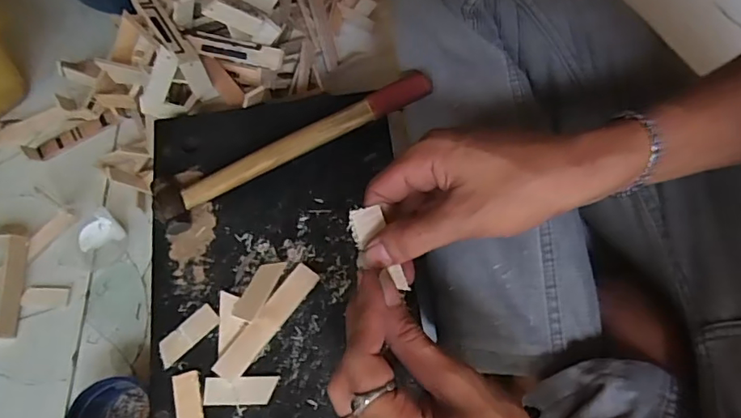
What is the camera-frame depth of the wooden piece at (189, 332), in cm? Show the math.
Opposite edges: (160, 359), (214, 311)
True size parallel to the image plane: about 5.4 cm
Apparent size = sqrt((214 - 160)^2 + (359 - 311)^2) = 72 px
Focal length: about 540 px
Distance = focal length * true size / apparent size = 540 * 5.4 / 72 = 40.5 cm
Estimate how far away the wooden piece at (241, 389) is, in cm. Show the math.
Opposite edges: (204, 392), (274, 390)
True size parallel to the image plane: about 5.0 cm
Apparent size = sqrt((274 - 204)^2 + (392 - 390)^2) = 70 px
Distance = focal length * true size / apparent size = 540 * 5.0 / 70 = 38.6 cm
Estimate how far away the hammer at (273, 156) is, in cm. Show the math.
Opposite edges: (154, 214), (429, 77)
True size parallel to the image plane: about 25.2 cm
Apparent size = sqrt((429 - 154)^2 + (214 - 77)^2) = 307 px
Distance = focal length * true size / apparent size = 540 * 25.2 / 307 = 44.3 cm
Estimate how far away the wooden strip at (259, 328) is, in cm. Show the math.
Opposite edges: (312, 270), (221, 377)
True size parallel to the image plane: about 10.5 cm
Apparent size = sqrt((312 - 221)^2 + (377 - 270)^2) = 140 px
Distance = focal length * true size / apparent size = 540 * 10.5 / 140 = 40.5 cm
